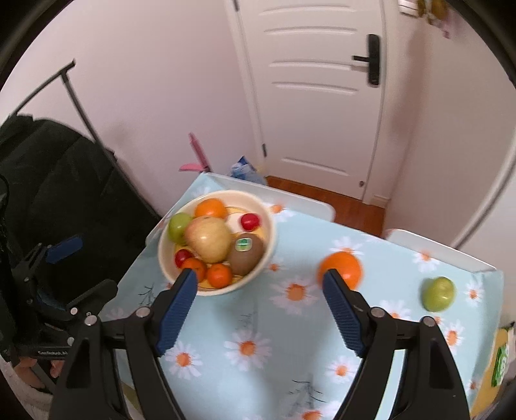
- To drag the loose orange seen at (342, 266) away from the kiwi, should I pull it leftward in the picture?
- No
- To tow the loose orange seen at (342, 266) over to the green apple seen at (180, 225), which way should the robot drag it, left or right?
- Left
